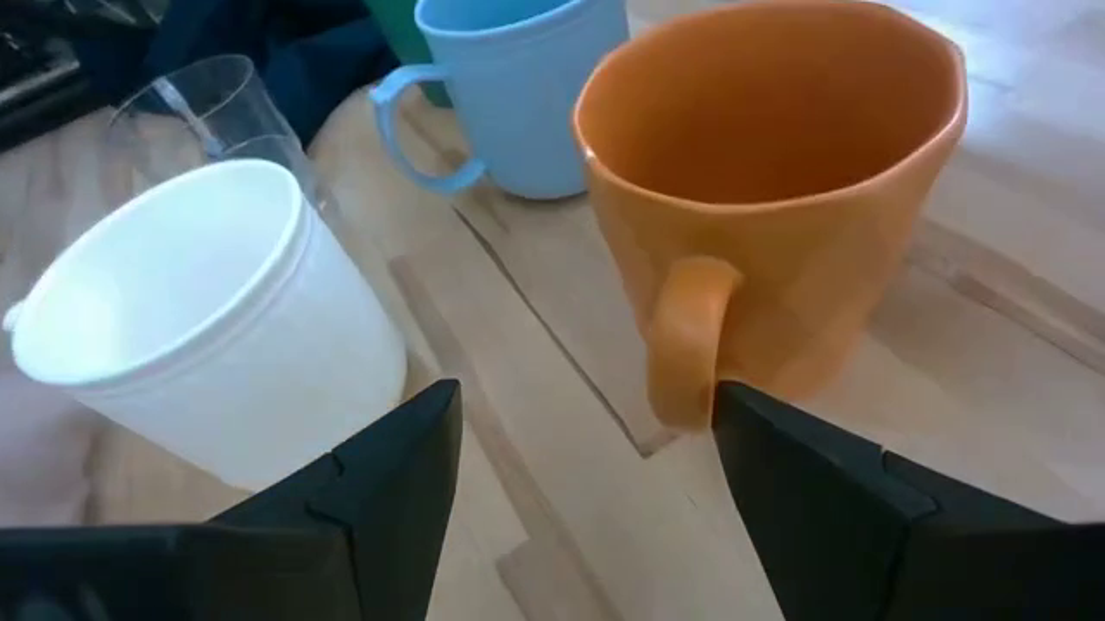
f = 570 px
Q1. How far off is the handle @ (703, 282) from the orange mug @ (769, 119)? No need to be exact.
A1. 9 centimetres

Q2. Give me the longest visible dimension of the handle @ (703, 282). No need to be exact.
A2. 4 centimetres

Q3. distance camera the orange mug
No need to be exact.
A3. 17 centimetres

